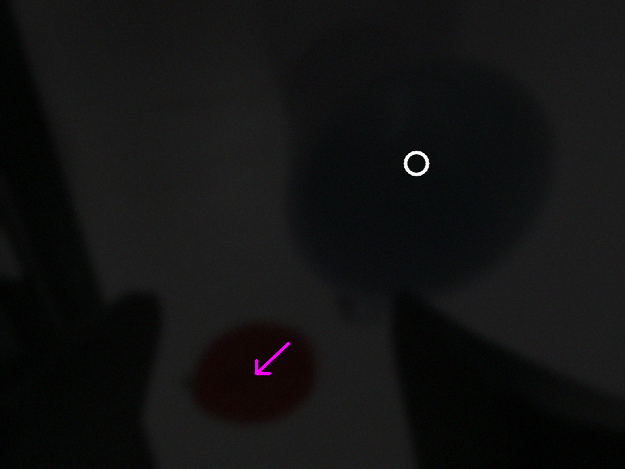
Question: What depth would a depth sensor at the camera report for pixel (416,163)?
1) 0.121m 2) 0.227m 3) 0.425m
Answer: 2

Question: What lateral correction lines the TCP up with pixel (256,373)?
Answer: left: 0.011m

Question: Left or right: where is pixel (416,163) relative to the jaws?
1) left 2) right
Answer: 2

